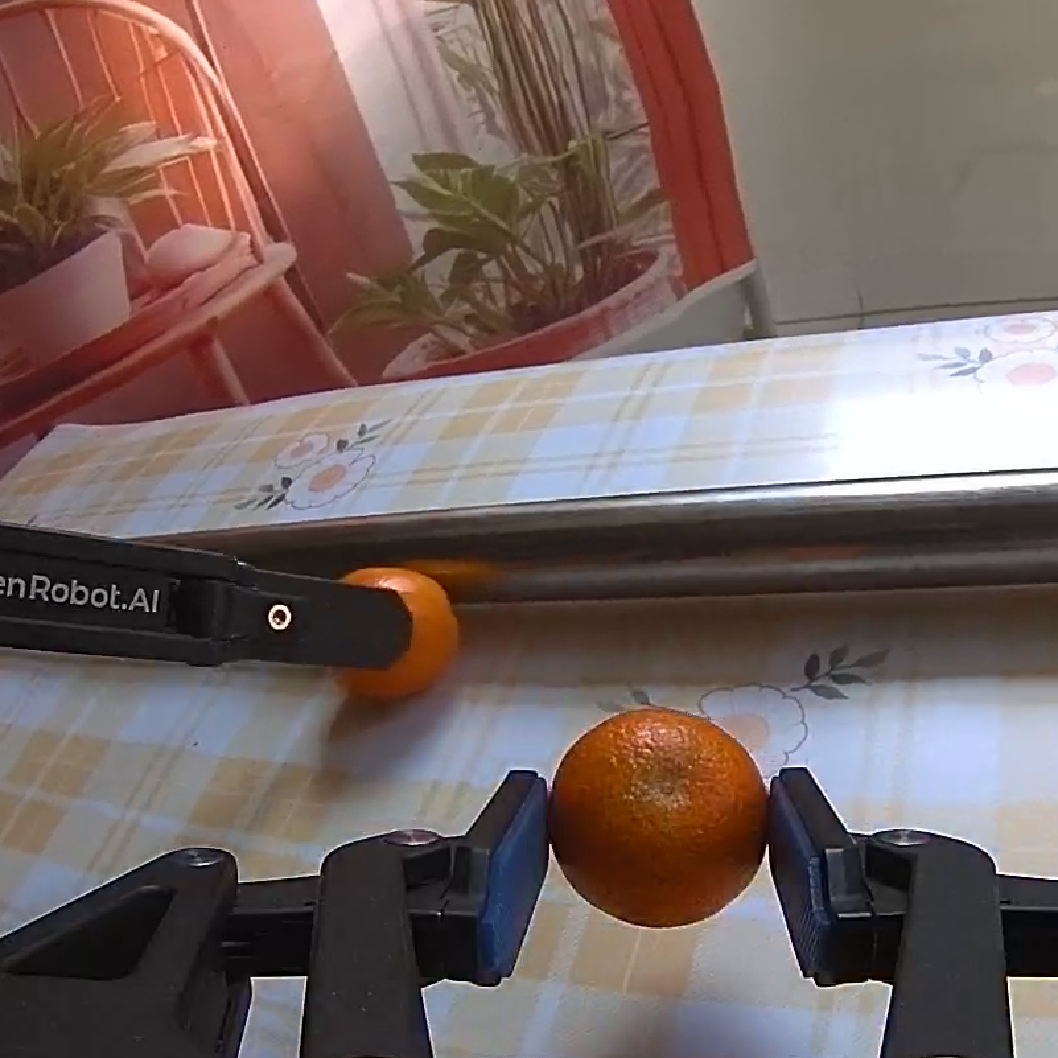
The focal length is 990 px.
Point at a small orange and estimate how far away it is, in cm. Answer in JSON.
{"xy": [655, 798], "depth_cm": 14.0}
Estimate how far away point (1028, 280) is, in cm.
127.7
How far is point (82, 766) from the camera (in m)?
0.283
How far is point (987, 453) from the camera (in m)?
0.281
